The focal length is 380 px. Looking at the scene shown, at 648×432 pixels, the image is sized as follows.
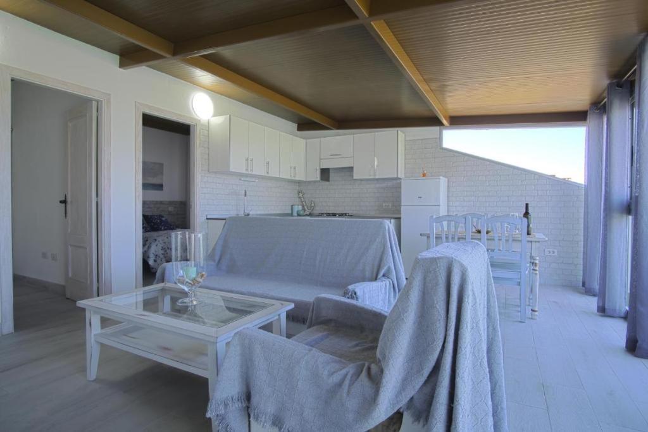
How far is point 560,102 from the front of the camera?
15.7 ft

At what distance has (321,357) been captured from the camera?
1.29m

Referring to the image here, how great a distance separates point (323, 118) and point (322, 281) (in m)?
3.78

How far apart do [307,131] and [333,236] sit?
417 cm

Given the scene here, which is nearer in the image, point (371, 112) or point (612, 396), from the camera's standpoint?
point (612, 396)

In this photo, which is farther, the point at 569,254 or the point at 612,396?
the point at 569,254

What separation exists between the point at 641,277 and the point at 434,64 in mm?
2534

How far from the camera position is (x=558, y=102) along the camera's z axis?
4801mm

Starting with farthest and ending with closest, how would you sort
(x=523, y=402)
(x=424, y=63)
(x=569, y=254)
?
(x=569, y=254)
(x=424, y=63)
(x=523, y=402)

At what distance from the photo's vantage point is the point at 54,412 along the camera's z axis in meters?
1.92

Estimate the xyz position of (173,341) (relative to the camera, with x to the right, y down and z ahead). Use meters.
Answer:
(-0.87, 0.73, 2.18)

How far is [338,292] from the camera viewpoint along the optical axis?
277 centimetres

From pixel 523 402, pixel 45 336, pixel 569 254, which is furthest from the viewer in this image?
pixel 569 254

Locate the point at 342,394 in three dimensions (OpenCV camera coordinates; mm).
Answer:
(59, 566, 1194)

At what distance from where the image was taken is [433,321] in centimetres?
112

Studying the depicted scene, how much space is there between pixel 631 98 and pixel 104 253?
5.58 m

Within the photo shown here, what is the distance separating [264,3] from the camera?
277 centimetres

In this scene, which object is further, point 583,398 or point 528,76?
point 528,76

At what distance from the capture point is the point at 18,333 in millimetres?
3119

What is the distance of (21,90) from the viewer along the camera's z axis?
4918mm

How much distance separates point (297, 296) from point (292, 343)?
127 cm

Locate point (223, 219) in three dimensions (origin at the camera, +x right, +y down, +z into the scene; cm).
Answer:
(-136, 4, 507)

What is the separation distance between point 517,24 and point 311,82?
228 centimetres
